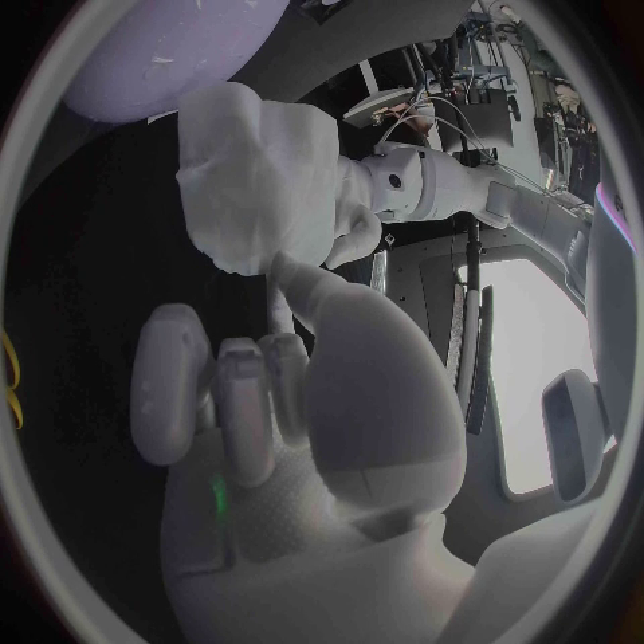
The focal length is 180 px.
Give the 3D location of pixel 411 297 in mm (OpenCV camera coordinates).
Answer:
(1135, -230, 2008)

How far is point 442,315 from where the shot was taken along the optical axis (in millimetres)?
1615

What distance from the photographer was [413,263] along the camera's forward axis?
2333 mm

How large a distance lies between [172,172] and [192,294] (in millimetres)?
360

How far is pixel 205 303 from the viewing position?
56.8 centimetres

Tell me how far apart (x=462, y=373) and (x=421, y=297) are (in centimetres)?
173.2

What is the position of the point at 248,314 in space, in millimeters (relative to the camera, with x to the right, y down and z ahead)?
(-289, -22, 740)

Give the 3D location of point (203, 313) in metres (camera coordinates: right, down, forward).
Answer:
(-0.394, -0.021, 0.556)

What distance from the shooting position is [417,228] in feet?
8.025

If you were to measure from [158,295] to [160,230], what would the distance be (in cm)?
16.8

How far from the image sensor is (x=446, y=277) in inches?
72.84

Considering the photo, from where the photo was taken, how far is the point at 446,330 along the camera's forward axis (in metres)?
1.496

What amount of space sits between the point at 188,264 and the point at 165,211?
6.62 inches

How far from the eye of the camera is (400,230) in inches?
103.00

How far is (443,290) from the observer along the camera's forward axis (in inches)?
69.86

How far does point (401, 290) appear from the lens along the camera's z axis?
216.5 centimetres

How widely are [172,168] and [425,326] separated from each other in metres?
2.085

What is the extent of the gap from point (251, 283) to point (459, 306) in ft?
2.626
